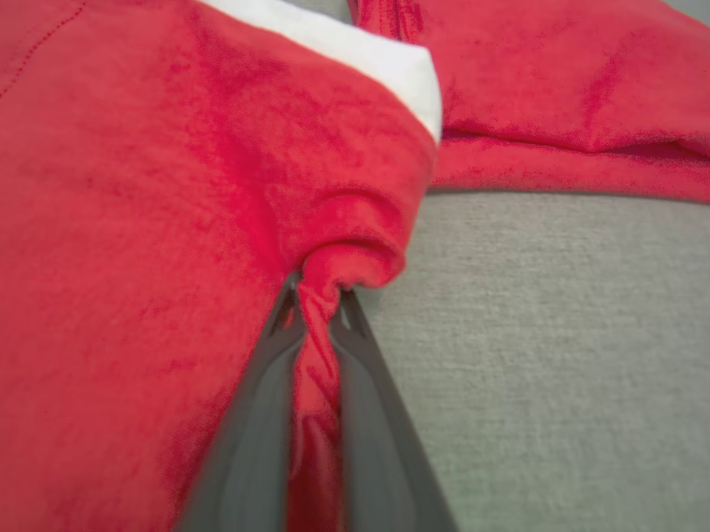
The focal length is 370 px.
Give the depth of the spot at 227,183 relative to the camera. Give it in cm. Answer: roughly 11.2 centimeters
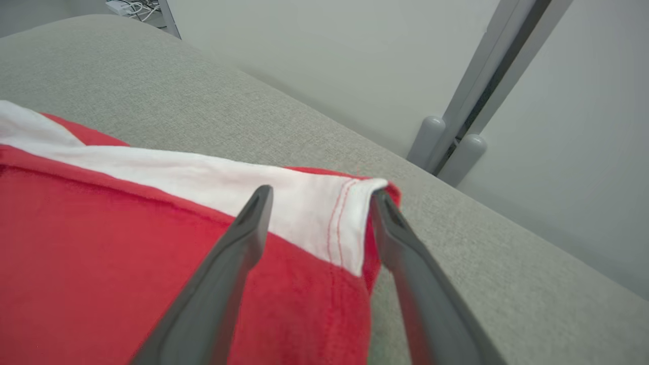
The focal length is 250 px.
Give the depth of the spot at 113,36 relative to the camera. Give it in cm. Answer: roughly 33.8 centimeters
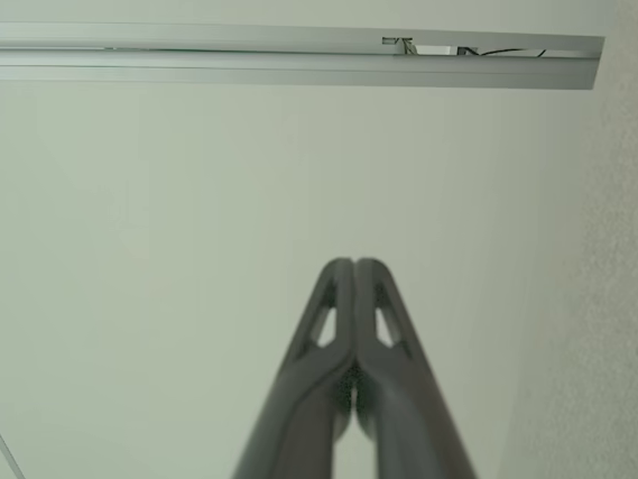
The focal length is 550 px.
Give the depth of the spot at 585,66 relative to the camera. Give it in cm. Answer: roughly 63.2 centimeters
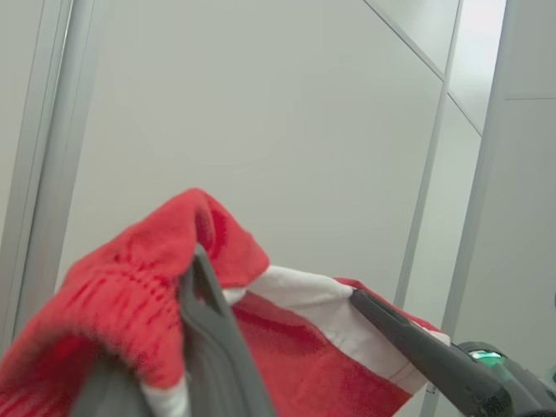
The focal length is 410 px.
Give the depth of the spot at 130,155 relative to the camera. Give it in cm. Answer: roughly 45.9 centimeters
